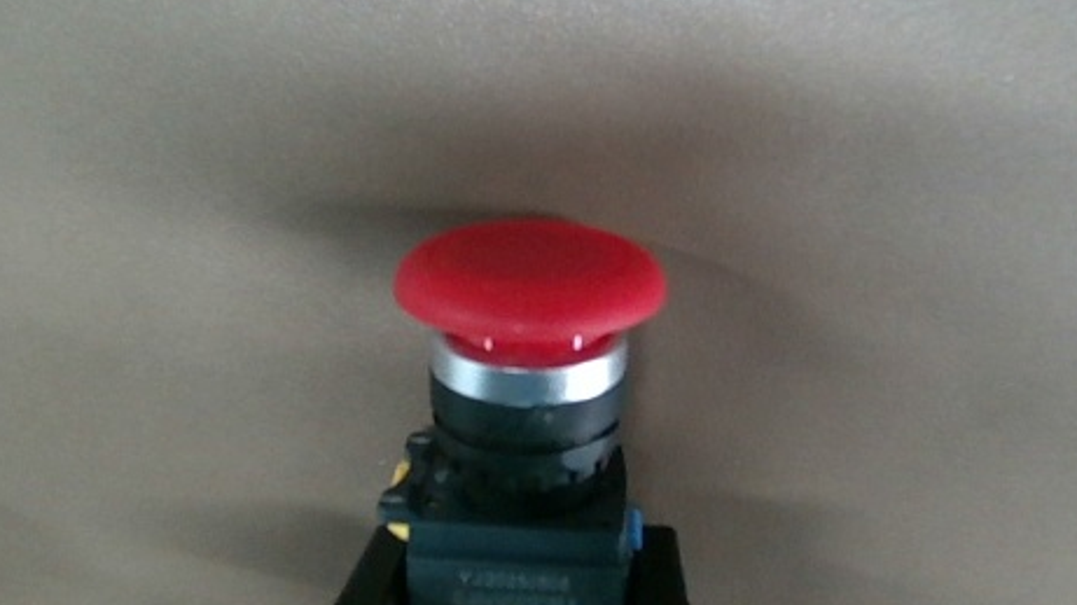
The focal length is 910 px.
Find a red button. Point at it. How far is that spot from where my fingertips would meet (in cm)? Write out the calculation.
Where the fingertips would meet: at (530, 582), depth ≈ 16.4 cm
Red button: at (519, 290), depth ≈ 12.4 cm
Forward = object depth - fingertip depth = 12.4 - 16.4 = -4.0 cm
Right of the fingertips ≈ 0.1 cm
Down from the fingertips ≈ -5.5 cm
Distance = √(forward² + right² + down²) = √((-4.0)² + 0.1² + (-5.5)²) = 6.8 cm
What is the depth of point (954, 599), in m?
0.161
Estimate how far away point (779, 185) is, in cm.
14.4
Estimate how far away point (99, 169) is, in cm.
14.8
